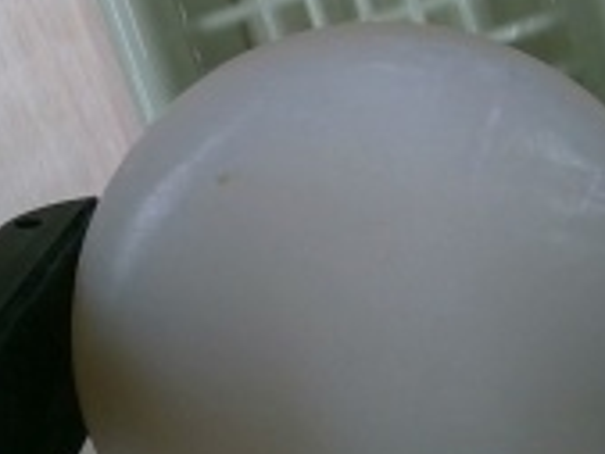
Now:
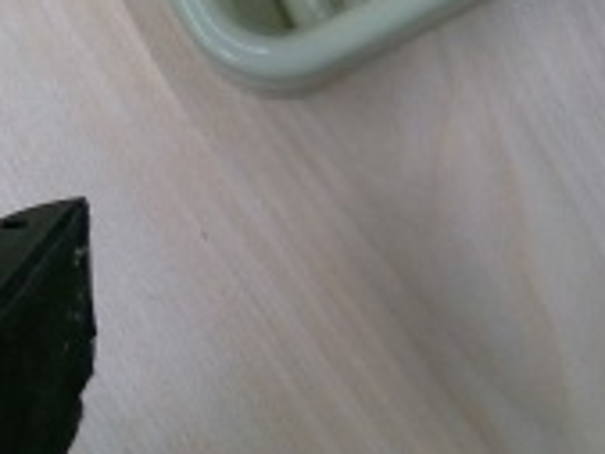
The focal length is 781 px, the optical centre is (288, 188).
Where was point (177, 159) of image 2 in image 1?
hidden
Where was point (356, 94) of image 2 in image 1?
hidden
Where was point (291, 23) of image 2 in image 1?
hidden
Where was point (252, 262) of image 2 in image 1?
out of view
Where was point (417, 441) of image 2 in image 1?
out of view
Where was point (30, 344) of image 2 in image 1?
on the gripper
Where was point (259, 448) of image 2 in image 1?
out of view
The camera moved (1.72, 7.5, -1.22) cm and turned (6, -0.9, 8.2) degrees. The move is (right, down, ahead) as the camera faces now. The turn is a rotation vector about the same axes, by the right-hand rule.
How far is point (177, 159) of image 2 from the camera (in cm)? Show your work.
Same point in image 1: hidden, so can't triangulate
Depth by eye ≈ 18.2 cm
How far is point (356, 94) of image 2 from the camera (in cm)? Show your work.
Same point in image 1: hidden, so can't triangulate
Depth by eye ≈ 18.0 cm
